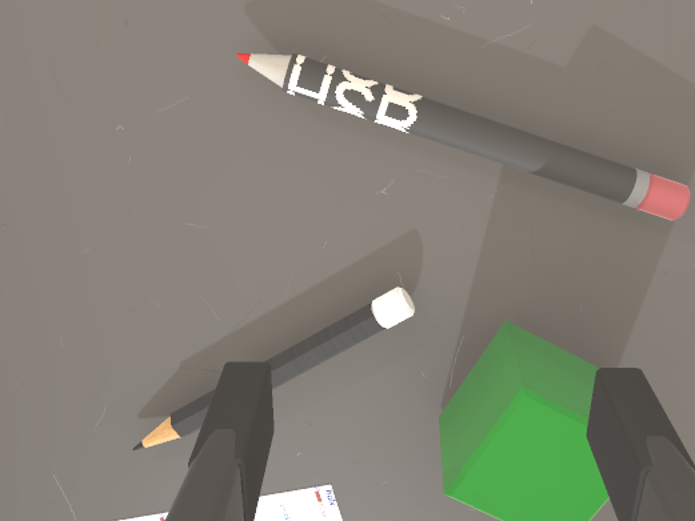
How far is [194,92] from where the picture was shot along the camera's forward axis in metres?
0.198

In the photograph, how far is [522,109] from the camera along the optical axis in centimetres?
19.3

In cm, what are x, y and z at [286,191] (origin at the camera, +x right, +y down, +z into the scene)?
(-1.6, -1.8, 20.6)

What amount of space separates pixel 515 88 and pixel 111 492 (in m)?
0.178

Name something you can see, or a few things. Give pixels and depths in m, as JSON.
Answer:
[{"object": "cube", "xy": [524, 439], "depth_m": 0.187}, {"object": "pencil", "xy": [299, 359], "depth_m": 0.216}, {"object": "pen", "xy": [472, 133], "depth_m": 0.187}]

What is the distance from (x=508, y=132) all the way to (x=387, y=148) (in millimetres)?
32

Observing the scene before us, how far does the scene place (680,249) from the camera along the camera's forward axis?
0.204 meters

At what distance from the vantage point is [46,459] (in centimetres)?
24.7

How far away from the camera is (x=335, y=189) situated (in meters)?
0.205

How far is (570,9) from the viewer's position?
0.183 meters

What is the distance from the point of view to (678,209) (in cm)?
19.0

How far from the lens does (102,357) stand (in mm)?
231

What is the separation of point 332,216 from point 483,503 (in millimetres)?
85

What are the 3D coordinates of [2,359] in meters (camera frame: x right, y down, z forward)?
(-0.103, 0.030, 0.233)
